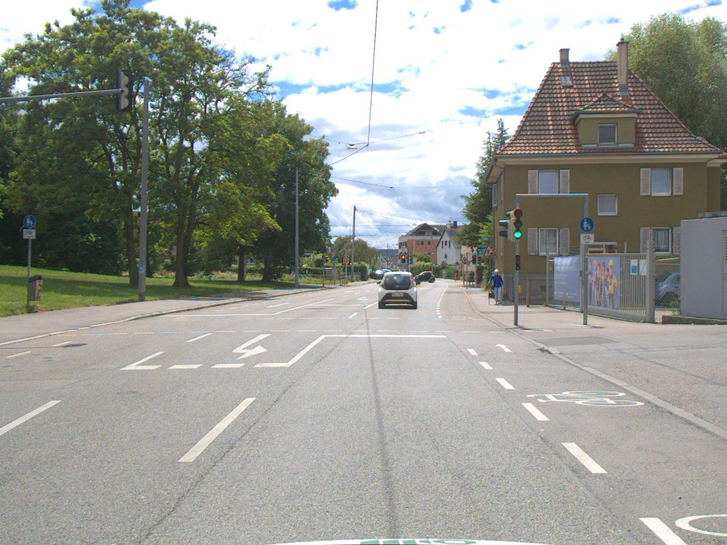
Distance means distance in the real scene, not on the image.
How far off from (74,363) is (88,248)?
2471 inches

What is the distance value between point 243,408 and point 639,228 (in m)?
30.6

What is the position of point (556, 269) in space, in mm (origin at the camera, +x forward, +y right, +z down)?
(29244, 7754, -134)

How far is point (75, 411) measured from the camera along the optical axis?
8.72 meters

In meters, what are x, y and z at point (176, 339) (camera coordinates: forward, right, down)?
(18.25, -4.61, 1.58)

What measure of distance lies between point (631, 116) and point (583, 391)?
29175 millimetres

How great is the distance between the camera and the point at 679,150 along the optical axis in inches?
1386

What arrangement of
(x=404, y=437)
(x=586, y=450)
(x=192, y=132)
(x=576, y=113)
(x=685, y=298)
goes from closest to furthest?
(x=586, y=450) < (x=404, y=437) < (x=685, y=298) < (x=576, y=113) < (x=192, y=132)

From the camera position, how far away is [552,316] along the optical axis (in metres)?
26.1

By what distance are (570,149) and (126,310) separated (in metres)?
22.1

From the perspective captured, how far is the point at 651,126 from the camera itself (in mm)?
36866

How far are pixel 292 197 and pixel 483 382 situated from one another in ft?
187

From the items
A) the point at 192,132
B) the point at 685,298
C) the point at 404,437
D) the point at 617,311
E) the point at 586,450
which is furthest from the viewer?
the point at 192,132

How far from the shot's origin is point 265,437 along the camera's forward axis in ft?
22.9

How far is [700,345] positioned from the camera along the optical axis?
14.0 metres

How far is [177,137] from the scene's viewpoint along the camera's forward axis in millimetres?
48953

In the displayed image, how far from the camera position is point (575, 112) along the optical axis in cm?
3796

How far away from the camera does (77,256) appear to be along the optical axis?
240 feet

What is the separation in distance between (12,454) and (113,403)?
7.82ft

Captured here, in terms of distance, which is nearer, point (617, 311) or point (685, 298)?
point (685, 298)

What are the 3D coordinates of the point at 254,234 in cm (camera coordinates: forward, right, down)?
(5539, -820, -273)

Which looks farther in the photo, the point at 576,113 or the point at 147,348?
the point at 576,113

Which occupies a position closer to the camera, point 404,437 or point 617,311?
point 404,437
